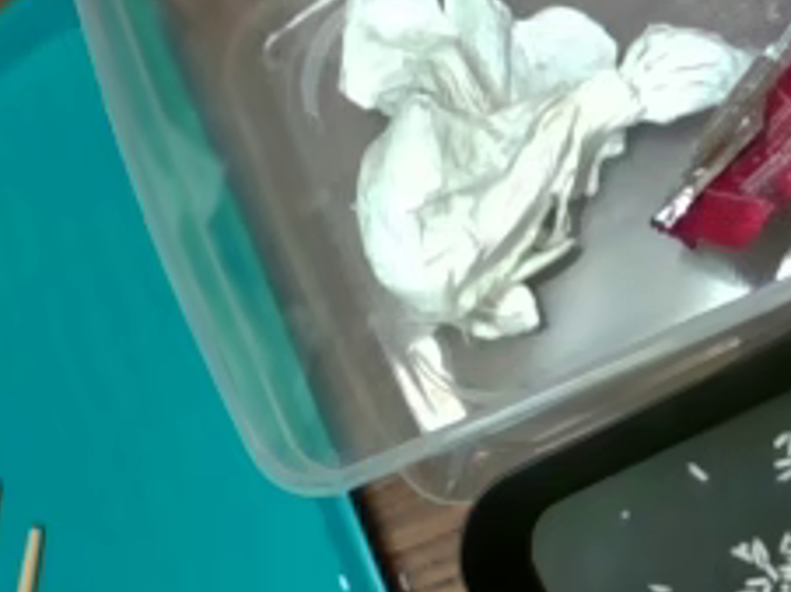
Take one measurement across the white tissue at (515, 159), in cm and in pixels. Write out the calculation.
Physical size ≈ 10.2 cm
Edges: (472, 333), (553, 10)
Size in the image = √((553 - 472)² + (333 - 10)²) = 333 px
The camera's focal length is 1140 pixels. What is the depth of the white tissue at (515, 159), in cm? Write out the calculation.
Distance = focal length × physical size / size in the image = 1140 × 10.2 / 333 = 34.9 cm
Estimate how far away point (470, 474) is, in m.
0.36
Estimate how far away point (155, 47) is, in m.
0.33
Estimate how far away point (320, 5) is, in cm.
38.6
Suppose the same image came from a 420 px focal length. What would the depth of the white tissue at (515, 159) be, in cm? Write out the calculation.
Distance = focal length × physical size / size in the image = 420 × 10.2 / 333 = 12.9 cm
